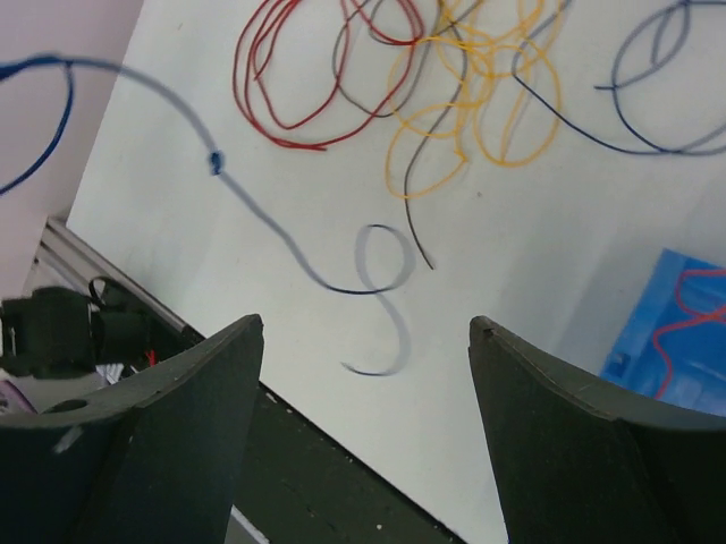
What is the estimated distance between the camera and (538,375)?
0.302ft

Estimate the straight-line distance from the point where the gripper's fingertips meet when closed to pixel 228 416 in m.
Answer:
0.054

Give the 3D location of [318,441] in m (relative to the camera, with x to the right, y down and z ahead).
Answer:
(-0.046, 0.152, 0.405)

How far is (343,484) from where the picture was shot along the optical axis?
0.387 m

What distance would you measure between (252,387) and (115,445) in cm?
7.3

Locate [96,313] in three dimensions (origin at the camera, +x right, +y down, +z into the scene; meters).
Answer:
(-0.296, 0.042, 0.480)

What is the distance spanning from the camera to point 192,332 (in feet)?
1.652

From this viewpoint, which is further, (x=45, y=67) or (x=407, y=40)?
(x=45, y=67)

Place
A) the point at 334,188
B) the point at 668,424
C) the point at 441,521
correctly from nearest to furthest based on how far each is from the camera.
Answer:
1. the point at 668,424
2. the point at 441,521
3. the point at 334,188

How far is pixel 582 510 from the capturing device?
0.072 m

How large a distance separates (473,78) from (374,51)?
0.353 feet

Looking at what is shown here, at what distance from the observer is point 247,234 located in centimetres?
47.7

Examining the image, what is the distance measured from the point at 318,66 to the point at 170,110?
0.761ft

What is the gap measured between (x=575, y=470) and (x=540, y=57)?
1.153 ft

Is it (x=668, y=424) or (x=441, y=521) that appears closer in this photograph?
(x=668, y=424)

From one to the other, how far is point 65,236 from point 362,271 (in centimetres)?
51.9

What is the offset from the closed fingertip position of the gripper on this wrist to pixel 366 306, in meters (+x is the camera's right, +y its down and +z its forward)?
(0.000, 0.011, 0.247)

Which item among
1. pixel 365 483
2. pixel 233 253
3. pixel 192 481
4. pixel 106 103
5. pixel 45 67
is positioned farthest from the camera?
pixel 106 103

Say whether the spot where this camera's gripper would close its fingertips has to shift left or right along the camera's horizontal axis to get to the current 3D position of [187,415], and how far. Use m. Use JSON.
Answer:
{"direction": "left", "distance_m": 0.035}

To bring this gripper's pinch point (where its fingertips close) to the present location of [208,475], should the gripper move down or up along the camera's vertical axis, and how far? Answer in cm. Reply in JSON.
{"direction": "down", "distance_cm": 2.9}

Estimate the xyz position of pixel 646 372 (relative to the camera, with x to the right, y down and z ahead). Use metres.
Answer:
(0.181, 0.063, 0.286)

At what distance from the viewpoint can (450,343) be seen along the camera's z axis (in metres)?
0.355

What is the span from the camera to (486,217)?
35.2cm

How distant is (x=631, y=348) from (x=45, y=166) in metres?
0.773

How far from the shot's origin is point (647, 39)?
0.308 m

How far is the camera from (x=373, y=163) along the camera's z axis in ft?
1.337

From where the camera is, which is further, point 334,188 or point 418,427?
point 334,188
